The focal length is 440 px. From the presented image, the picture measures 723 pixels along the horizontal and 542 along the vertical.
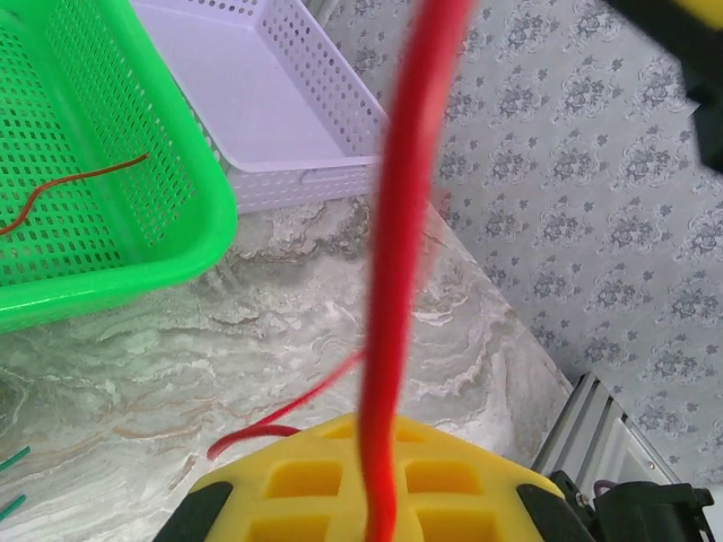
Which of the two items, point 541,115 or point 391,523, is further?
point 541,115

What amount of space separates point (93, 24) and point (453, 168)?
0.49m

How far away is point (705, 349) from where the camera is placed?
1.800 ft

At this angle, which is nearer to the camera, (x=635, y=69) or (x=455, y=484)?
(x=455, y=484)

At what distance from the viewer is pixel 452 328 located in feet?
1.68

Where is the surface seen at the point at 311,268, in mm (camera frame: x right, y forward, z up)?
(-55, 438, 3)

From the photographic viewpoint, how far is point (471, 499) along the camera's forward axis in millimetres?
60

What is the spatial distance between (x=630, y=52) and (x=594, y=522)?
1.647 ft

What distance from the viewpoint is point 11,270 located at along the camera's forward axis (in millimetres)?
279

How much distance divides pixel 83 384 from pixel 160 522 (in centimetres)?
9.6

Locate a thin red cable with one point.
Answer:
[406, 203]

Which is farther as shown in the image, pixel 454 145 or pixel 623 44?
pixel 454 145

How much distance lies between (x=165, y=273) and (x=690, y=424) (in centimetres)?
66.8

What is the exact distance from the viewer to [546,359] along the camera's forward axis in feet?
1.94

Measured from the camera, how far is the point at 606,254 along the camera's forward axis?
1.932ft

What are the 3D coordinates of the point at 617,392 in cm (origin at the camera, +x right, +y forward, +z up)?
(35.7, 62.7, -17.2)

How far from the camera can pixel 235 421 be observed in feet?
1.03

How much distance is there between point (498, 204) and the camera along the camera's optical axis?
0.66 meters
